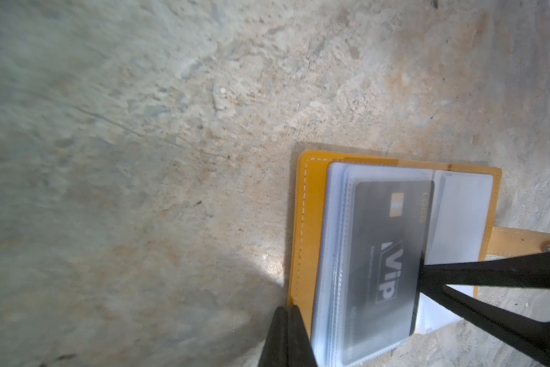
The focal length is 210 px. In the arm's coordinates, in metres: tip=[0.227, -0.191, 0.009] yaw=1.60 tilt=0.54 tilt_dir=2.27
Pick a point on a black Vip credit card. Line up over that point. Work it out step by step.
Black Vip credit card: pixel (392, 258)
Where the gripper would land: (288, 313)
Offset right in the picture ≈ 0.052 m
Offset up in the picture ≈ 0.020 m
Picture right, in the arm's axes = (cos(yaw), sin(yaw)) = (cos(1.60), sin(1.60)) = (-0.029, 1.000)
Picture up, in the arm's axes = (-sin(yaw), cos(yaw)) = (-1.000, -0.029)
Move = offset right * picture right + offset up * picture up = 0.052 * (-0.029, 1.000) + 0.020 * (-1.000, -0.029) = (-0.022, 0.051) m
New position = tip + move = (0.227, -0.191) + (-0.022, 0.051) = (0.205, -0.140) m
Length of the move = sqrt((-0.022)^2 + 0.051^2) = 0.056 m
Lined up before the move (within 0.02 m)? 0.056 >= 0.02, so no
